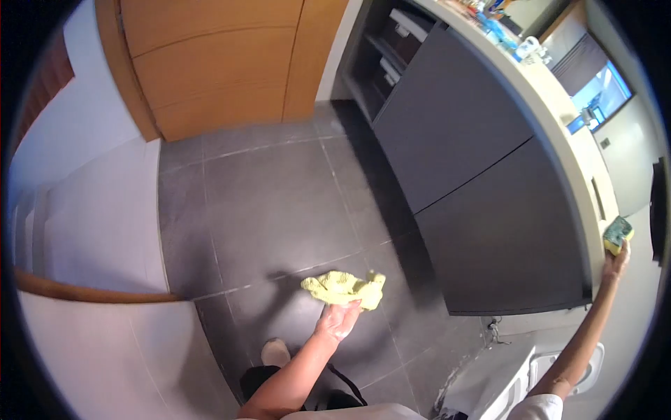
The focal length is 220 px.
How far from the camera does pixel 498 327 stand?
94.3 centimetres

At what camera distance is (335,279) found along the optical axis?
0.41 meters

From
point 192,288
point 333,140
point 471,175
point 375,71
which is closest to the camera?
point 471,175

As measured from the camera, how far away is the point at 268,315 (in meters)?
0.74

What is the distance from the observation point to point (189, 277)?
0.68 meters

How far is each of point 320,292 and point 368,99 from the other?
91.8 centimetres

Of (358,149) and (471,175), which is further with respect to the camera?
(358,149)

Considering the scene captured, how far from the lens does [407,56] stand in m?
0.63

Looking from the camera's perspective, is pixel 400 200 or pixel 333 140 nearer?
pixel 400 200

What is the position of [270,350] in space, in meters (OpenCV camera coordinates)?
(-0.250, 0.511, 0.647)

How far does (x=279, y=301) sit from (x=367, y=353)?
1.485ft

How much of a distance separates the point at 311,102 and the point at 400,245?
82.5 cm

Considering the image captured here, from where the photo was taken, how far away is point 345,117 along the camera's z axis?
1.15 meters

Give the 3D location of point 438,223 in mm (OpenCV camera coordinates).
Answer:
(332, 40, 660)

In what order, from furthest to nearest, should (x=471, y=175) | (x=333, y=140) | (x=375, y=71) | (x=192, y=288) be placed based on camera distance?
(x=333, y=140) → (x=375, y=71) → (x=192, y=288) → (x=471, y=175)

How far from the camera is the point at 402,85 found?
0.63 meters

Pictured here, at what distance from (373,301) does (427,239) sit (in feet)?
1.31

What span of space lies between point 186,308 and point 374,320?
0.79m

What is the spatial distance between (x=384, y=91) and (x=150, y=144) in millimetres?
1296

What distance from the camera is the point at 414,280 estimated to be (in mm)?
941

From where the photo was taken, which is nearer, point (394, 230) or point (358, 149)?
point (394, 230)

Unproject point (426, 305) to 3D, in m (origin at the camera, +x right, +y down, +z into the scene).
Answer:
(0.435, 0.462, 0.930)

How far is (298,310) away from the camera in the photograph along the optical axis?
2.568 ft
